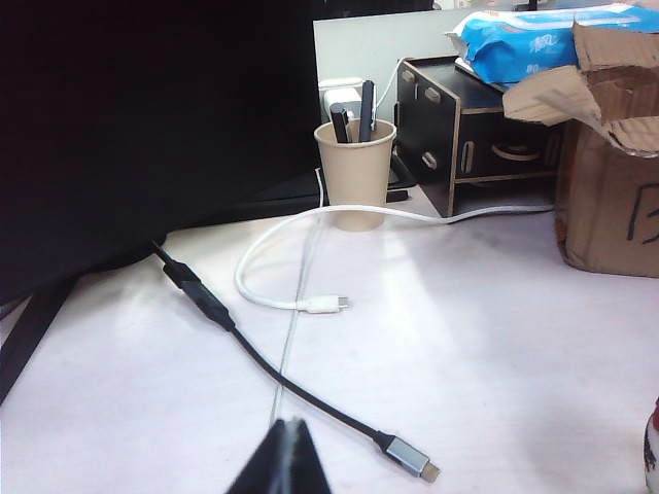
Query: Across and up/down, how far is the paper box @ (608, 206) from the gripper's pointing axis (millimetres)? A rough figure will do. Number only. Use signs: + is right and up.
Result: (206, -62)
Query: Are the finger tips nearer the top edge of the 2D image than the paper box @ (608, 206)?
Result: no
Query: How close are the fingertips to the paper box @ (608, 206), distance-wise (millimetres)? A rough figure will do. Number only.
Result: 335
